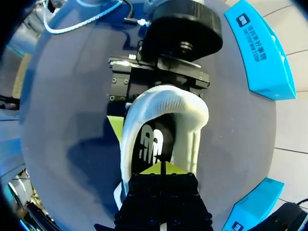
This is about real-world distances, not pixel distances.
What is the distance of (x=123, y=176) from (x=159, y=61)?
0.125 metres

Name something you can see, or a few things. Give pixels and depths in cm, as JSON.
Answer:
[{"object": "dark insole", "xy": [151, 146], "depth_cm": 13.7}]

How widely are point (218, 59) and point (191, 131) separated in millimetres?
233

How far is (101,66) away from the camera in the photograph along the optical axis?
0.543 feet

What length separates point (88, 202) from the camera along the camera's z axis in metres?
0.147

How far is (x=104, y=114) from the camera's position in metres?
0.166

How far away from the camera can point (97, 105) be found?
0.164 m

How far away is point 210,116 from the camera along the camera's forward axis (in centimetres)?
20.2

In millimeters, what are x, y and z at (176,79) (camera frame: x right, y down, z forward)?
(40, -66, 190)

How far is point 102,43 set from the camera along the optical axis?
0.165 m

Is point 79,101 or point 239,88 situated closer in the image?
point 79,101

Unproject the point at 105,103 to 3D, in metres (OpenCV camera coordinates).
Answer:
(-0.078, -0.020, 0.166)

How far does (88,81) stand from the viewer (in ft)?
0.529

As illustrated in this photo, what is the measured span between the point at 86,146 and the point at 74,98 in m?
0.085

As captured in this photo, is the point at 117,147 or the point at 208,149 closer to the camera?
the point at 117,147

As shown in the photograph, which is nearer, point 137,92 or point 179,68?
point 179,68

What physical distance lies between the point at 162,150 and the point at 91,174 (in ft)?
0.449

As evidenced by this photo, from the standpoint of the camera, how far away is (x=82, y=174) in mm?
152
